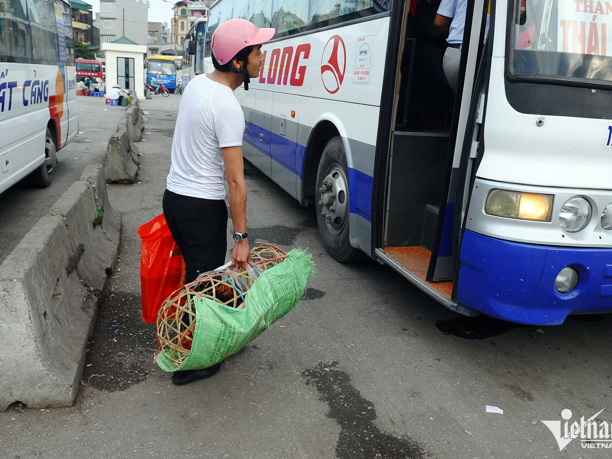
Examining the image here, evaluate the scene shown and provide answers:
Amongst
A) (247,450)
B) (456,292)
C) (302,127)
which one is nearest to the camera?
(247,450)

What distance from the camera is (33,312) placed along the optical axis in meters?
2.70

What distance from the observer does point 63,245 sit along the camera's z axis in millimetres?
3510

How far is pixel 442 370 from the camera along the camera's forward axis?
337 centimetres

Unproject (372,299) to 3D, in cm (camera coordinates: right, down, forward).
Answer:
(57, 60, 445)

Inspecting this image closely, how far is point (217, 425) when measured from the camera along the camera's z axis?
273cm

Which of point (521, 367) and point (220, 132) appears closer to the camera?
point (220, 132)

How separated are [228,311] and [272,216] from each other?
169 inches

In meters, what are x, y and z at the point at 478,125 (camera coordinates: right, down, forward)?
(1.01, -0.61, 3.04)

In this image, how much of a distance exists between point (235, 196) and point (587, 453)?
2.29 metres

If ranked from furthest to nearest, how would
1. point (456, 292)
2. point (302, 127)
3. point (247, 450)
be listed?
1. point (302, 127)
2. point (456, 292)
3. point (247, 450)

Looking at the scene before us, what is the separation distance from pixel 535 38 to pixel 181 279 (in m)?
2.55

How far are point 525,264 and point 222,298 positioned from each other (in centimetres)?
169

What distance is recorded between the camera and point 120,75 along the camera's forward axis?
3183 cm

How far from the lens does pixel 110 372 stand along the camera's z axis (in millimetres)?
3157

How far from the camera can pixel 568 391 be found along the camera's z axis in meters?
3.20

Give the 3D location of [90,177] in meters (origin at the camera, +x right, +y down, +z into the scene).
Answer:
(-2.05, -0.50, 5.01)

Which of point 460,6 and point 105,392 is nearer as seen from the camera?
point 105,392

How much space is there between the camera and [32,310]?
270 cm

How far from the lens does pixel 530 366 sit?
347 cm

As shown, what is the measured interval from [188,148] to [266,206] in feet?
15.0

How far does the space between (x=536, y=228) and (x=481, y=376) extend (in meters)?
1.08

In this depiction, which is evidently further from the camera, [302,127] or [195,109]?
[302,127]
